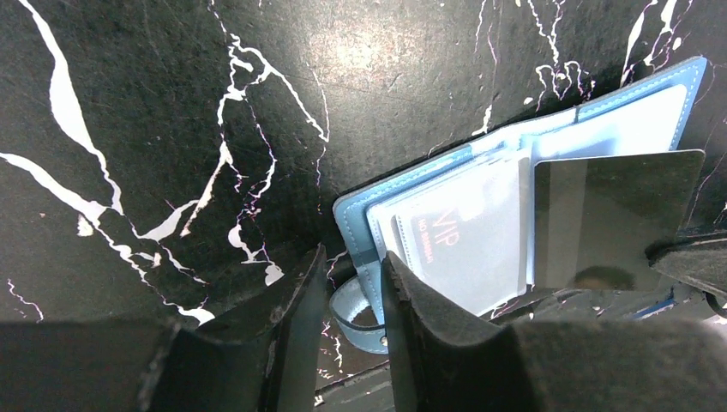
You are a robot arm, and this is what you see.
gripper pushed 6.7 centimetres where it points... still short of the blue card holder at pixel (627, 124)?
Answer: No.
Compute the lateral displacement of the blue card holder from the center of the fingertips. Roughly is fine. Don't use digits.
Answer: Right twelve centimetres.
